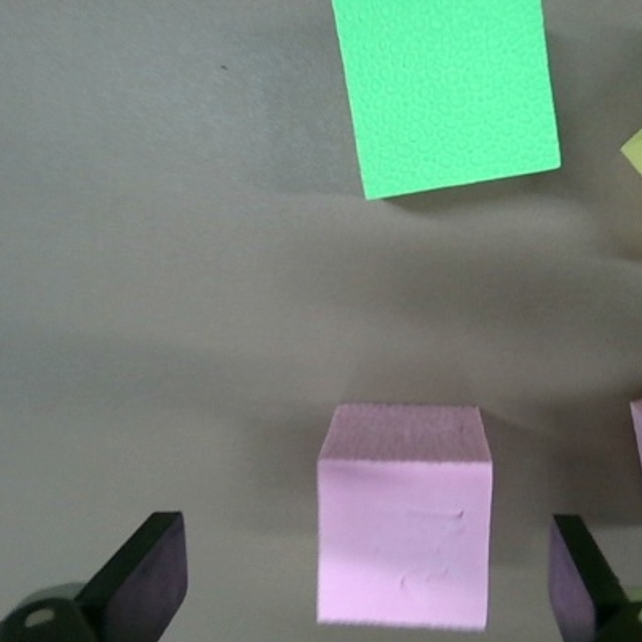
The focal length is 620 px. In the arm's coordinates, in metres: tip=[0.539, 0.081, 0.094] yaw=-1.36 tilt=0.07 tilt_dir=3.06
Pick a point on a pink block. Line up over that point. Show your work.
Pink block: pixel (404, 518)
Where the gripper would land: (377, 480)
Gap right in the picture ~ 0.009 m
Gap up in the picture ~ -0.014 m
Picture right, in the arm's axes = (cos(yaw), sin(yaw)) = (cos(-1.36), sin(-1.36)) = (0.209, -0.978)
Picture up, in the arm's axes = (-sin(yaw), cos(yaw)) = (0.978, 0.209)
Move = gap right * picture right + gap up * picture up = 0.009 * (0.209, -0.978) + (-0.014) * (0.978, 0.209) = (-0.012, -0.012) m
Target = tip + move = (0.539, 0.081) + (-0.012, -0.012) = (0.527, 0.069) m
Distance to move = sqrt((-0.012)**2 + (-0.012)**2) = 0.017 m
Lined up already (within 0.02 m)? 0.017 < 0.02, so yes
